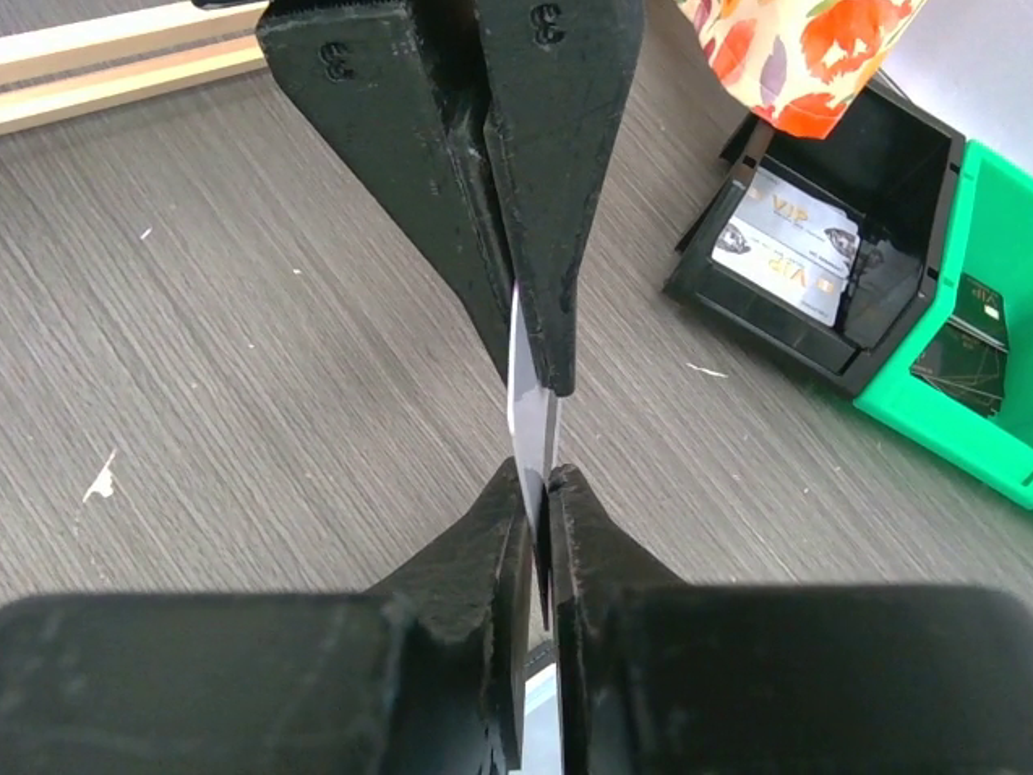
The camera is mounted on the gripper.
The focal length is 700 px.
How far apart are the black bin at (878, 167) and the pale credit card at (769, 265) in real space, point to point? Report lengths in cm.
10.3cm

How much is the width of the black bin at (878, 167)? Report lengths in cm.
12.1cm

